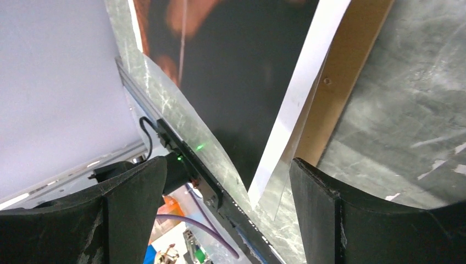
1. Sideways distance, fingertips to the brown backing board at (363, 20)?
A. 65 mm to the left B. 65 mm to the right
B
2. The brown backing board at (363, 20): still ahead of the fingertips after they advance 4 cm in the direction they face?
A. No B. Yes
A
